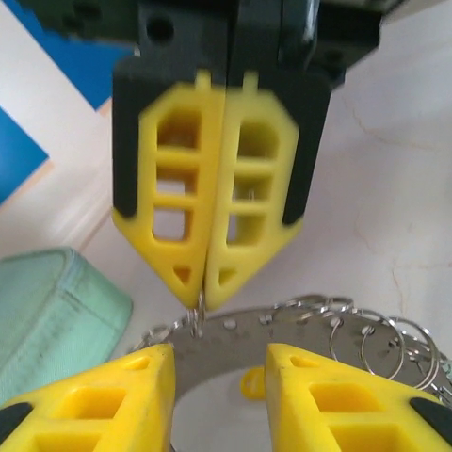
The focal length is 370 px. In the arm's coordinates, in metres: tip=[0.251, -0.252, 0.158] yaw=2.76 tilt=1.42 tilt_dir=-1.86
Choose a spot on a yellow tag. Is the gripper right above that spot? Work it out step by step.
Yellow tag: pixel (253, 380)
Going straight down, the gripper lands: below the image
Offset right in the image ≈ -0.060 m
Offset up in the image ≈ 0.088 m
Image right, in the arm's axes = (cos(yaw), sin(yaw)) = (cos(2.76), sin(2.76)) = (-0.928, 0.372)
Image up, in the arm's axes = (-sin(yaw), cos(yaw)) = (-0.372, -0.928)
Move = offset right × image right + offset up × image up = -0.060 × (-0.928, 0.372) + 0.088 × (-0.372, -0.928) = (0.023, -0.104) m
Target = tip + move = (0.251, -0.252) + (0.023, -0.104) = (0.274, -0.356) m
Distance to move = √(0.023² + (-0.104)²) = 0.107 m
Lined up (within 0.02 m)? 0.107 ≥ 0.02, so no
